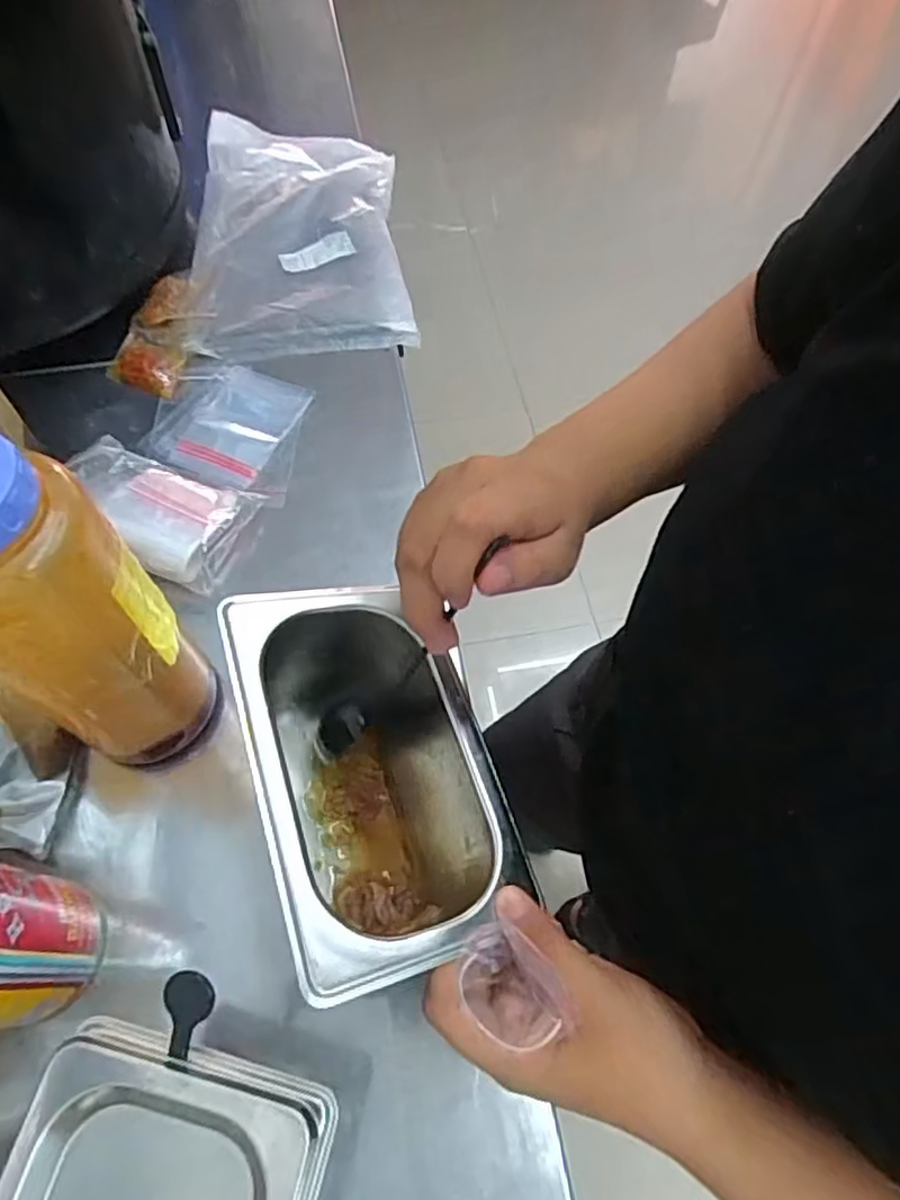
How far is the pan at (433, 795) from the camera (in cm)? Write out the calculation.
Edge pixels: (328, 588), (415, 978)
Physical span ≈ 20.3 cm
Apparent span = √((415 − 328)² + (978 − 588)²) = 400 px
Focal length ≈ 710 px
Distance = focal length × physical span ÷ apparent span = 710 × 20.3 ÷ 400 = 36.0 cm
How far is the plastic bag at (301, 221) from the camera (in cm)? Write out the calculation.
Edge pixels: (227, 112), (227, 364)
Physical span ≈ 23.3 cm
Apparent span = 364 − 112 = 252 px
Distance = focal length × physical span ÷ apparent span = 710 × 23.3 ÷ 252 = 65.6 cm
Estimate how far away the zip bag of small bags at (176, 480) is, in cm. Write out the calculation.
Edge pixels: (123, 538), (313, 395)
Physical span ≈ 17.6 cm
Apparent span = √((313 − 123)² + (538 − 395)²) = 238 px
Distance = focal length × physical span ÷ apparent span = 710 × 17.6 ÷ 238 = 52.5 cm
